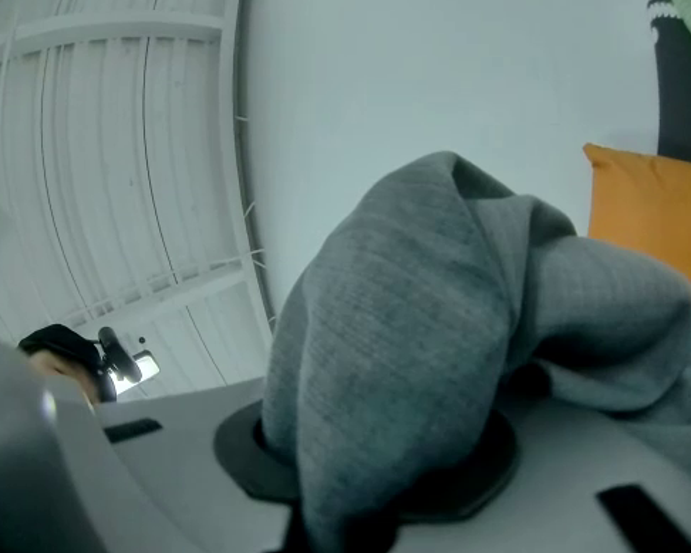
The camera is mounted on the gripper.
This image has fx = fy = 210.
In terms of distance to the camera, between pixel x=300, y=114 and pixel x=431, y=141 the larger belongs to pixel x=300, y=114.
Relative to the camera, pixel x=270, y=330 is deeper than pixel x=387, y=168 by 1.49 m.
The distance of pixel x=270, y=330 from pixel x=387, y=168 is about 2.02 m.
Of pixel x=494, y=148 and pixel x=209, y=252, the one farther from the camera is pixel x=209, y=252.
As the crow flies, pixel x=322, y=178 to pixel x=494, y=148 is 0.78 m.
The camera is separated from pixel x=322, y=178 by 1.01 m.
